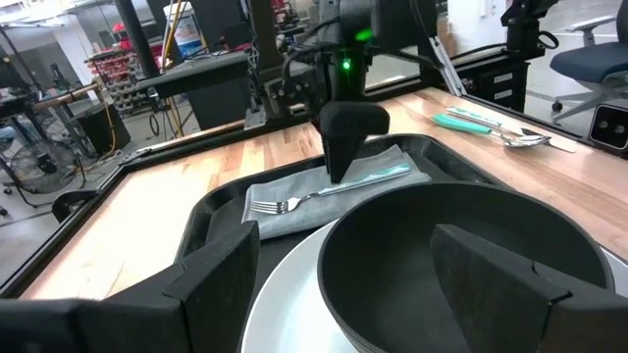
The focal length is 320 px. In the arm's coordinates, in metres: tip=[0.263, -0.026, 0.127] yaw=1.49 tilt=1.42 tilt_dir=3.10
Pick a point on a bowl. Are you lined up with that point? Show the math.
Bowl: pixel (392, 260)
Going straight down, the gripper lands: below the image
Offset right in the image ≈ 0.023 m
Offset up in the image ≈ 0.101 m
Image right, in the arm's axes = (cos(yaw), sin(yaw)) = (cos(1.49), sin(1.49)) = (0.081, 0.997)
Image up, in the arm's axes = (-sin(yaw), cos(yaw)) = (-0.997, 0.081)
Move = offset right · image right + offset up · image up = 0.023 · (0.081, 0.997) + 0.101 · (-0.997, 0.081) = (-0.099, 0.031) m
New position = tip + move = (0.263, -0.026) + (-0.099, 0.031) = (0.164, 0.005) m
Distance to move = √((-0.099)² + 0.031²) = 0.104 m
Lined up (within 0.02 m)? 0.104 ≥ 0.02, so no
